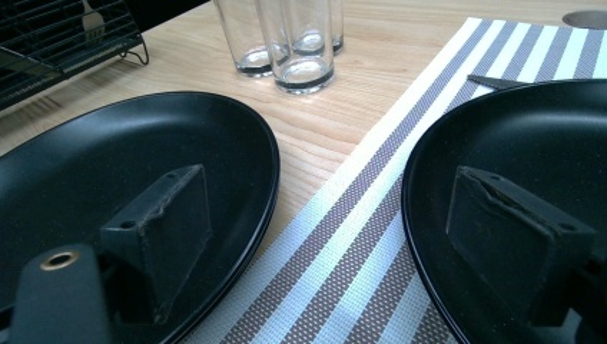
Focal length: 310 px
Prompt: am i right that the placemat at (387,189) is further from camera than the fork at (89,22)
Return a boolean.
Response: false

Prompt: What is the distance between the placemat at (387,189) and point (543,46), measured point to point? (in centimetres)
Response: 22

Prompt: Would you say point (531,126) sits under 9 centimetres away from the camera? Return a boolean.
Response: false

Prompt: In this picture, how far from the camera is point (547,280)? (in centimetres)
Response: 6

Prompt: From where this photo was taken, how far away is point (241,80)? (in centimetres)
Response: 32

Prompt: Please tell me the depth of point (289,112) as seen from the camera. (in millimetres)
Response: 264

